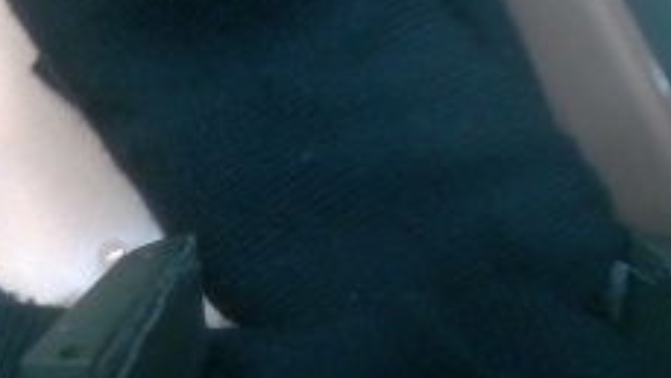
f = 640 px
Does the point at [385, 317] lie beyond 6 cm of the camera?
yes
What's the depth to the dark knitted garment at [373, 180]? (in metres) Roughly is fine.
about 0.10 m
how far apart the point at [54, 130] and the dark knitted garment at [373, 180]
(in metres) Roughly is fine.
about 0.11 m
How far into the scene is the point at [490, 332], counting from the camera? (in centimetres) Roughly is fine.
about 9 cm
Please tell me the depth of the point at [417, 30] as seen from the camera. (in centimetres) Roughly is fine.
about 11 cm
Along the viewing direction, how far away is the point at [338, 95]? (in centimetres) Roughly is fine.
about 10 cm
